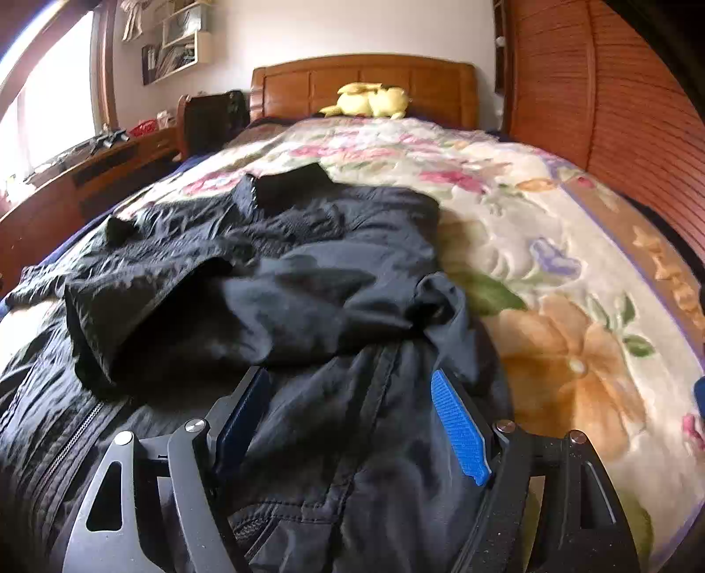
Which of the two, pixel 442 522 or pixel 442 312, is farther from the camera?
pixel 442 312

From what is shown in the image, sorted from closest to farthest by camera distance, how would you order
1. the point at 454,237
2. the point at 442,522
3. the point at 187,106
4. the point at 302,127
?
the point at 442,522, the point at 454,237, the point at 187,106, the point at 302,127

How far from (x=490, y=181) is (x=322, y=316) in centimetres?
47.7

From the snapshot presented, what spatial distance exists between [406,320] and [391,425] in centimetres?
6.1

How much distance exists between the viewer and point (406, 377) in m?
0.137

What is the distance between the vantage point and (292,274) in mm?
173

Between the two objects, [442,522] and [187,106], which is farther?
[187,106]

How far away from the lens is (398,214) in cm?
23.5

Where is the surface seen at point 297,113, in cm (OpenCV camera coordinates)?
(-33.0, -110.7, 133.4)

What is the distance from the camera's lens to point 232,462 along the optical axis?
0.067 m

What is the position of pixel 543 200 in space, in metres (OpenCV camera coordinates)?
(0.348, -0.181, 0.387)

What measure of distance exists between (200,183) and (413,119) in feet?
3.578

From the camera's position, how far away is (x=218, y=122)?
1.036 meters

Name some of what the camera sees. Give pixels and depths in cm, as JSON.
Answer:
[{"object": "sleeve", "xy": [246, 309], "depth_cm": 15.0}, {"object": "jacket", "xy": [352, 463], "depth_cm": 10.4}]

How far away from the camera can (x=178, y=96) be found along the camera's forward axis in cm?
127.5

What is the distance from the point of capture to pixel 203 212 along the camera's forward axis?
0.328 meters

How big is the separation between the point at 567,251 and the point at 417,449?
308 mm

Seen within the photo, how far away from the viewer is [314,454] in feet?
0.350
